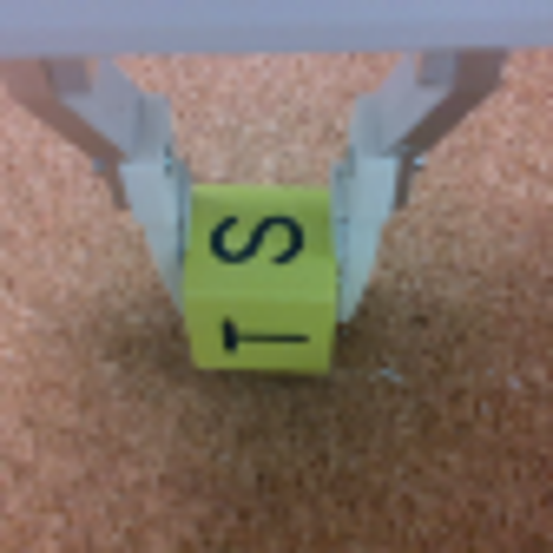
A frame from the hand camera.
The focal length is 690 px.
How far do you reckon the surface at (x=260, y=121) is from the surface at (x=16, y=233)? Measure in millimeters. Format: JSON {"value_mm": 84}
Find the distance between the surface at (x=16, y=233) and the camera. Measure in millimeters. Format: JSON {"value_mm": 207}
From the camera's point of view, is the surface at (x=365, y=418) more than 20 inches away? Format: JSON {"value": false}
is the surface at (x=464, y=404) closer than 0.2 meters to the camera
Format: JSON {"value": true}
